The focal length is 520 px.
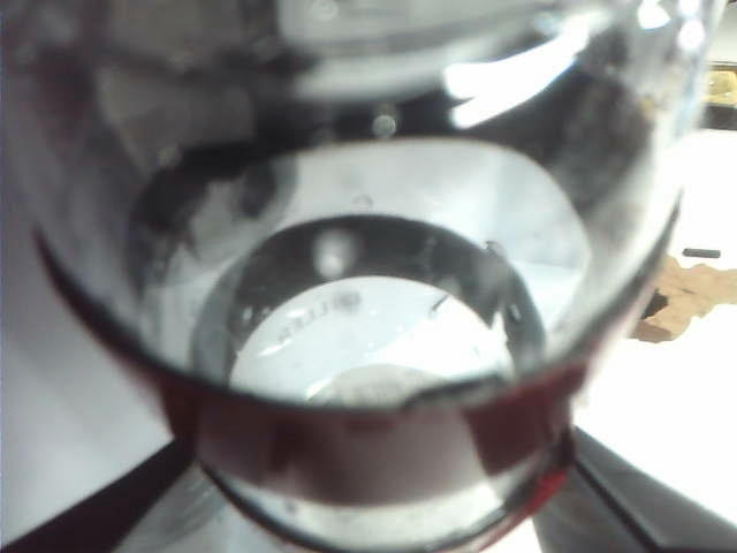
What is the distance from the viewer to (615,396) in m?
0.208

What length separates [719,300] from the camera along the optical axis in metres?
0.237

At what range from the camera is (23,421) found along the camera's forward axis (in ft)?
0.696

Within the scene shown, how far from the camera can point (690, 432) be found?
0.198m

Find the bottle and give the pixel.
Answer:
(369, 312)

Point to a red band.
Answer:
[369, 453]

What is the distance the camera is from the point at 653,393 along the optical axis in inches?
8.23

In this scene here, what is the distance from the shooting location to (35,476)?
19.7 centimetres

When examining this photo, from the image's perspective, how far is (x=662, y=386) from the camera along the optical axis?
0.211 metres
